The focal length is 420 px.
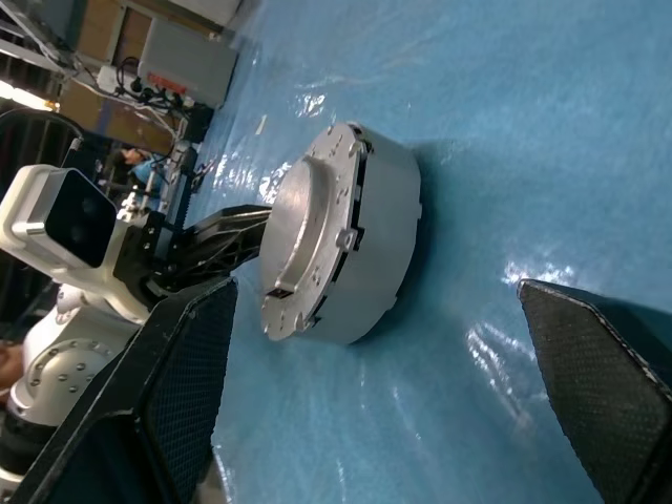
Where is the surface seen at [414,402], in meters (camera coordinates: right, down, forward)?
(0.029, 0.051, 0.147)

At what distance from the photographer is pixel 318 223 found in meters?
0.149

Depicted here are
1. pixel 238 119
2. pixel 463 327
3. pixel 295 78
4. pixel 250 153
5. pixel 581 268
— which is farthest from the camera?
pixel 238 119

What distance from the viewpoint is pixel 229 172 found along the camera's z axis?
573mm

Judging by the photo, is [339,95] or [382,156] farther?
[339,95]

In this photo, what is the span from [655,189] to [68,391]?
0.319m

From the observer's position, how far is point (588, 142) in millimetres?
113

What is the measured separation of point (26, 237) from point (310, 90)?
23.9 cm

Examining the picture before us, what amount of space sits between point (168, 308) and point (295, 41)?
0.434 meters

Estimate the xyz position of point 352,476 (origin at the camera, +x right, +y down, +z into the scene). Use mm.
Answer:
(8, 88, 167)

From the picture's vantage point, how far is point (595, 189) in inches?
4.25

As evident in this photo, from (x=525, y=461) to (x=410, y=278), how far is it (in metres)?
0.074

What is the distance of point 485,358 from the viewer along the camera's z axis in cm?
12.5

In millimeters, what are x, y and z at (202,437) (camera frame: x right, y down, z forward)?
(-24, 33, 76)

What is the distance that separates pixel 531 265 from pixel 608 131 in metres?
0.040

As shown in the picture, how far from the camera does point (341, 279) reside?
0.457 ft

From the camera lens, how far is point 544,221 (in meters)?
0.119

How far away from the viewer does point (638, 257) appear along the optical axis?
0.317 feet

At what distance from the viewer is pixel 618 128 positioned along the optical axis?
10.6 cm

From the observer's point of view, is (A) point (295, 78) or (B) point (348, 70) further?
(A) point (295, 78)

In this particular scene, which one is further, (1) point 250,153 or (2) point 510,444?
(1) point 250,153

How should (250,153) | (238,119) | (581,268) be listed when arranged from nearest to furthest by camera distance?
(581,268) < (250,153) < (238,119)

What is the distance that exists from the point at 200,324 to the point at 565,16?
144 mm
